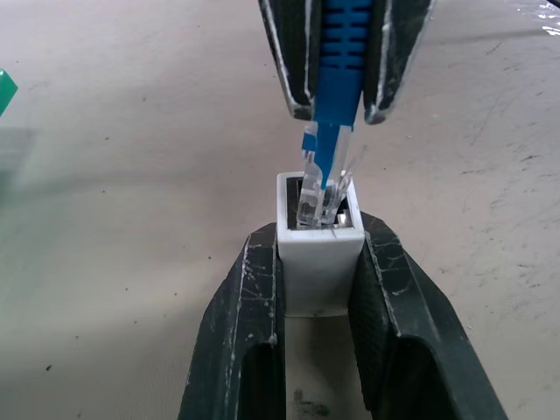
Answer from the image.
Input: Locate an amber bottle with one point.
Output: Not in view.
